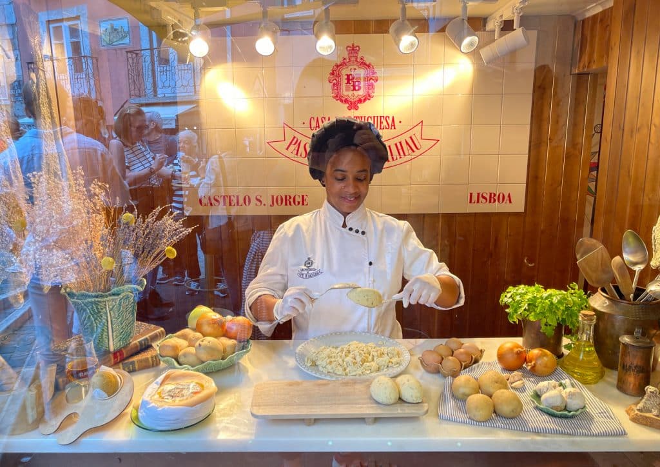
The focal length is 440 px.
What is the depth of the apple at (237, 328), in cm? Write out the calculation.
Edges: (224, 327), (253, 327)
Physical size ~ 7.3 cm
Size in the image = 253 - 224 = 29 px
Depth = focal length * physical size / size in the image = 440 * 7.3 / 29 = 110.8 cm
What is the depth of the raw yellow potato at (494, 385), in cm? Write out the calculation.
Edges: (479, 389), (504, 376)
Physical size ~ 6.1 cm
Size in the image = sqrt((504 - 479)**2 + (389 - 376)**2) = 28 px
Depth = focal length * physical size / size in the image = 440 * 6.1 / 28 = 95.9 cm
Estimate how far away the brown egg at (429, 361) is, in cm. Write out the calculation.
Edges: (419, 359), (443, 359)
Physical size ~ 5.8 cm
Size in the image = 443 - 419 = 24 px
Depth = focal length * physical size / size in the image = 440 * 5.8 / 24 = 106.3 cm
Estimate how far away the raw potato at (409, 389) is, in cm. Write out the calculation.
Edges: (409, 374), (409, 403)
Physical size ~ 5.9 cm
Size in the image = 403 - 374 = 29 px
Depth = focal length * physical size / size in the image = 440 * 5.9 / 29 = 89.5 cm
